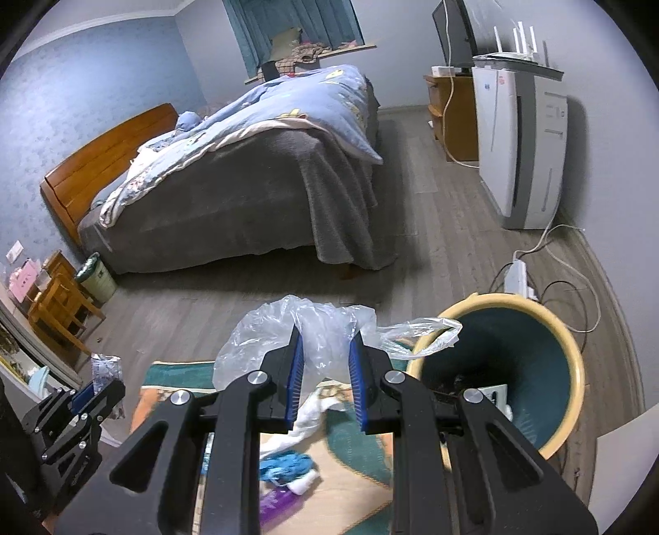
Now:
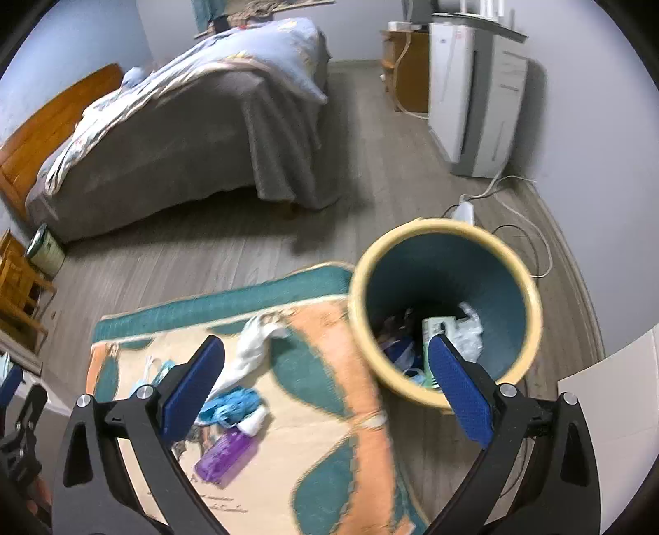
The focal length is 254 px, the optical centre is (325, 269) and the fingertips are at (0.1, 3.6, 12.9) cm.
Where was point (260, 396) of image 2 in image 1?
[312, 462]
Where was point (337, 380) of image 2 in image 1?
[387, 451]
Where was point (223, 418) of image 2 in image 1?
[274, 478]
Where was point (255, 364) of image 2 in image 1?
[310, 432]
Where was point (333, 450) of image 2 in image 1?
[375, 512]
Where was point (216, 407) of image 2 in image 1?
[269, 467]
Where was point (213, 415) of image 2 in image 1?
[265, 473]
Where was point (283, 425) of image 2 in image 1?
[331, 487]
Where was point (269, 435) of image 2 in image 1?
[316, 494]
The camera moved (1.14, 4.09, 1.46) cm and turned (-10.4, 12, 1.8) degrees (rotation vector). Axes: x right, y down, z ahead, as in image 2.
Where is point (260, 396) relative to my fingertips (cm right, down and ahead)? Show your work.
In image 1: (312, 462)
Lens distortion: too large to triangulate
Depth by eye ≈ 26.6 cm
Right of the camera ≈ -7.7 cm
Down from the camera ≈ 15.1 cm
From the fingertips = (right, down, depth) - fingertips = (-7.7, 15.1, 26.6) - (0.1, 3.6, 12.9) = (-7.8, 11.5, 13.7) cm
Is that point where the fingertips would close? no
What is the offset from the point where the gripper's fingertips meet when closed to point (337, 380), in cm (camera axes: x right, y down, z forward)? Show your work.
In image 1: (387, 451)
Lens distortion: too large to triangulate
Depth by eye ≈ 26.3 cm
Right of the camera ≈ 1.3 cm
Down from the camera ≈ 12.3 cm
From the fingertips = (right, down, depth) - fingertips = (1.3, 12.3, 26.3) - (0.1, 3.6, 12.9) = (1.2, 8.7, 13.4) cm
Is that point where the fingertips would close? no
